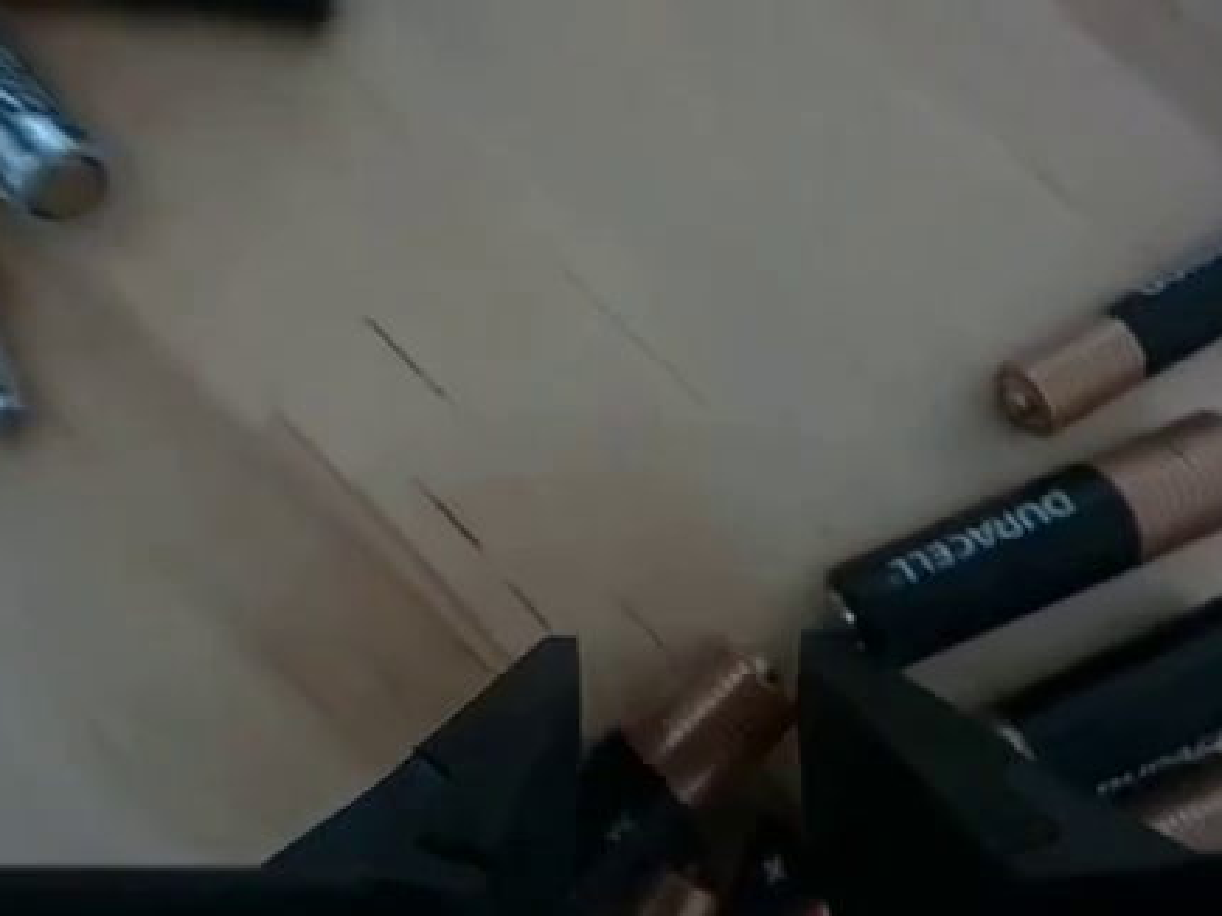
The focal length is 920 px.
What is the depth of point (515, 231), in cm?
11.8
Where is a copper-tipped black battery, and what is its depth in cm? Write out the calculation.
Location: (661, 768)
Endpoints: (609, 733), (700, 824)
Size in pixels = √((700 − 609)² + (824 − 733)²) = 129 px
Physical size ≈ 1.5 cm
Depth = focal length × physical size ÷ size in pixels = 920 × 1.5 ÷ 129 = 10.7 cm
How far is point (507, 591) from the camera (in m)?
0.116
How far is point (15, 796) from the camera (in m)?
0.118
